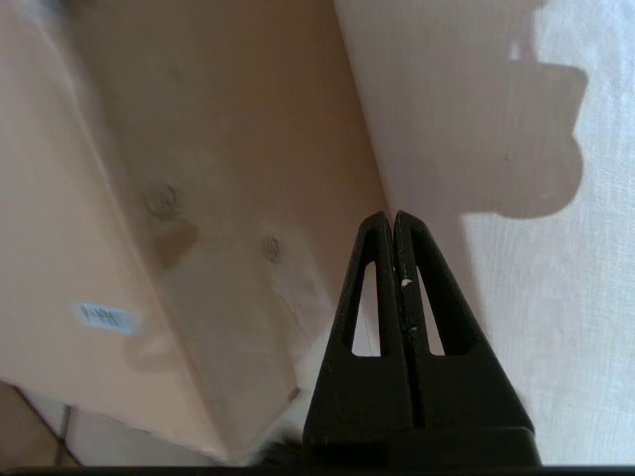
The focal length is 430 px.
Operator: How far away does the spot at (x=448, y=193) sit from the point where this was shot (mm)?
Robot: It's about 236 mm away.
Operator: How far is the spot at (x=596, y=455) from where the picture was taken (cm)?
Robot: The camera is 27.6 cm from the spot at (x=596, y=455).
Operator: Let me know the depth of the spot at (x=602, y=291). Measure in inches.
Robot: The depth is 8.5 in.
